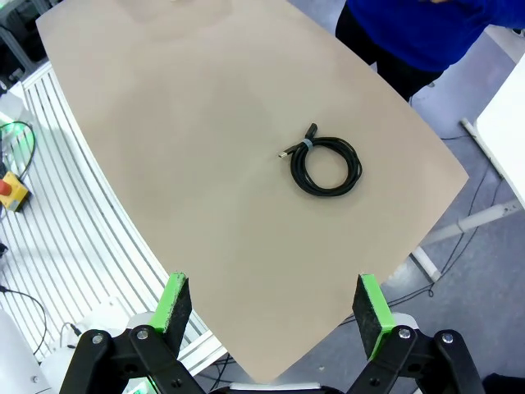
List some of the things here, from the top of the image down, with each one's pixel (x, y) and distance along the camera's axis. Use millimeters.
- white table: [499, 130], 607 mm
- coiled black cable: [299, 152], 512 mm
- white table: [74, 248], 601 mm

